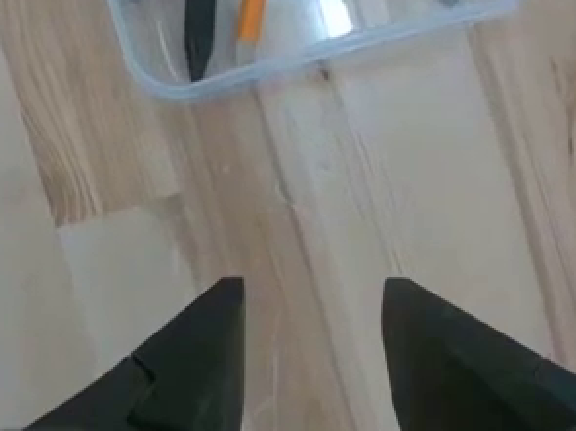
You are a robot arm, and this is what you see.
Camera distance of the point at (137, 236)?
The scene depth at the point at (137, 236) is 21.5 cm.
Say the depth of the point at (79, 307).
By my estimate, the point at (79, 307) is 21.4 cm from the camera.
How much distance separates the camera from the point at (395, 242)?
Looking through the camera, the point at (395, 242) is about 22.5 cm away.
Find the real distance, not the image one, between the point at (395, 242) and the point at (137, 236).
The straight-line distance between the point at (395, 242) and the point at (137, 236) is 8.9 cm.
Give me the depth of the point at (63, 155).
The z-distance from the camera to the point at (63, 155) is 21.0 cm.
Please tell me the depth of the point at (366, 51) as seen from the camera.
The depth of the point at (366, 51) is 22.0 cm.
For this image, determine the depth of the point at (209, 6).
Relative to the camera, the point at (209, 6) sits at a depth of 20.7 cm.
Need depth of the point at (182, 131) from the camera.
The point at (182, 131) sits 21.5 cm from the camera.
